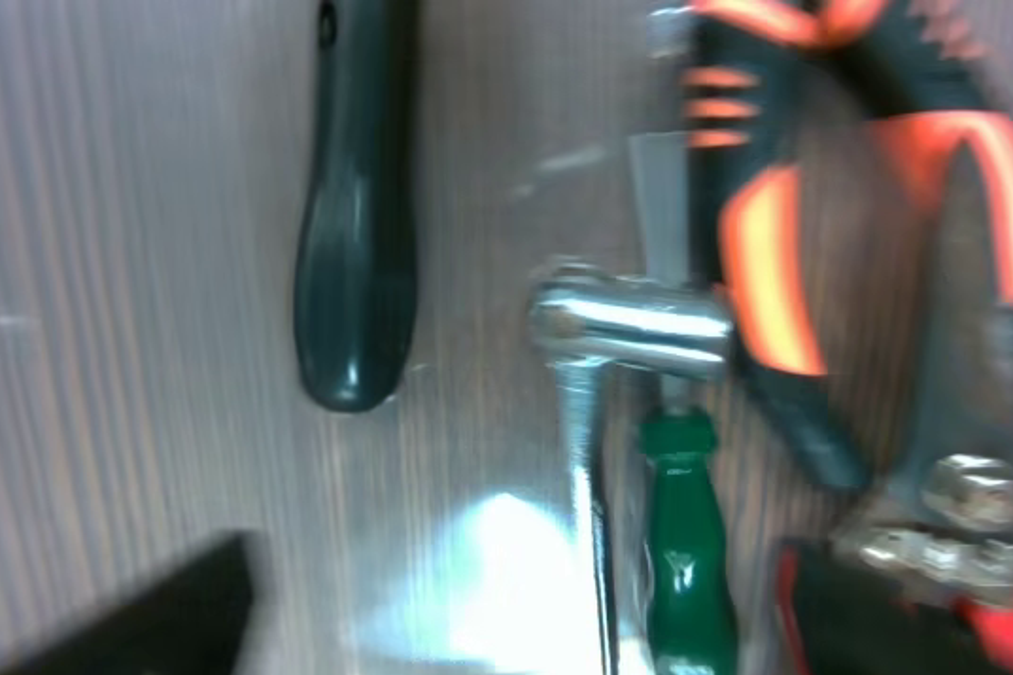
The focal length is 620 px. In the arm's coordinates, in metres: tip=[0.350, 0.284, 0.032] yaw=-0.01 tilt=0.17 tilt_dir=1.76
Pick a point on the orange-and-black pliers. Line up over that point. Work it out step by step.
Orange-and-black pliers: at (947, 541)
Where the gripper would land: (526, 447)
Gap right in the picture: about 0.076 m
Gap up in the picture: about -0.005 m
Picture right, in the arm's axes = (cos(yaw), sin(yaw)) = (cos(-0.01), sin(-0.01)) = (1.000, -0.010)
Picture up, in the arm's axes = (-sin(yaw), cos(yaw)) = (0.010, 1.000)
Move = gap right * picture right + gap up * picture up = 0.076 * (1.000, -0.010) + (-0.005) * (0.010, 1.000) = (0.076, -0.006) m
Target = tip + move = (0.350, 0.284) + (0.076, -0.006) = (0.426, 0.278) m
Distance to move = sqrt(0.076^2 + (-0.006)^2) = 0.076 m
Lined up before the move (within 0.02 m)? 0.076 >= 0.02, so no
